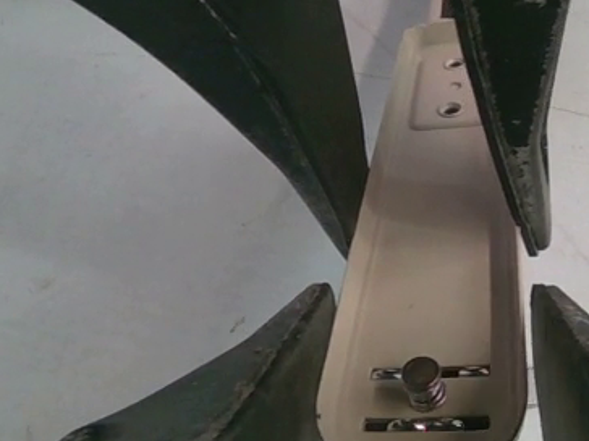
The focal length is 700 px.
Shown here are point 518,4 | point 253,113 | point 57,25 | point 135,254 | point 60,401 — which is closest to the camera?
point 518,4

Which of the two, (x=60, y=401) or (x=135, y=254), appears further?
(x=135, y=254)

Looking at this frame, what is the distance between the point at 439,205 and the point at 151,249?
15.0 centimetres

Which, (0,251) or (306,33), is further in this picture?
(0,251)

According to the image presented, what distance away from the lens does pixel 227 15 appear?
0.107 m

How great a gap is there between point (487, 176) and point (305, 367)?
3.33 inches

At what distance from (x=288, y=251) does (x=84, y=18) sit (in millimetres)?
159

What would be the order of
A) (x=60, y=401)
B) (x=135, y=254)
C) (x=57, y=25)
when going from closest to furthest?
(x=60, y=401) < (x=135, y=254) < (x=57, y=25)

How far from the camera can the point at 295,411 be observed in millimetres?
98

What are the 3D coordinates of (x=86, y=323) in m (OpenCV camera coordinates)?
(-0.073, 0.038, 0.274)

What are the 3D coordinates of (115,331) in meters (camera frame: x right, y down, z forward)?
(-0.062, 0.040, 0.269)

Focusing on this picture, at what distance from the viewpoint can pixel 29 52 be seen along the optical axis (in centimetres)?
34.1

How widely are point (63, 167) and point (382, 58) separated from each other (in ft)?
0.458

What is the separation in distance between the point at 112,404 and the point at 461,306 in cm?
15.9

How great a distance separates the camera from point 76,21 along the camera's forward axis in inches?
13.60

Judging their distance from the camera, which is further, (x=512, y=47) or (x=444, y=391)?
(x=444, y=391)

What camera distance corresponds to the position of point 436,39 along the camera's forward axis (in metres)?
0.217

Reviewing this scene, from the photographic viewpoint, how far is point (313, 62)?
0.138 m

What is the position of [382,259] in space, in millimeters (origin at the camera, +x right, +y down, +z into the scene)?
(20, 9, 153)

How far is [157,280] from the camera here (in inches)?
10.86

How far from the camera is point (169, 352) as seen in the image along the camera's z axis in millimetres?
262

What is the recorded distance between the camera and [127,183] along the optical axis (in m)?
0.299
